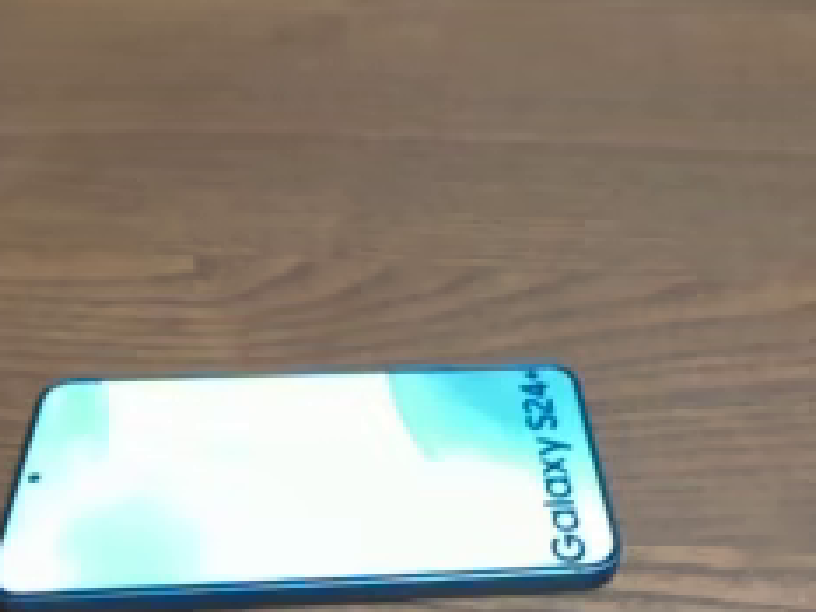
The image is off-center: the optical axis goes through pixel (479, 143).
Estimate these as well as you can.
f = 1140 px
(1) In the camera's frame, with x forward, y right, z up, what is the (x, y, z) position of the phone in centimetres?
Solution: (30.3, -4.0, -9.1)
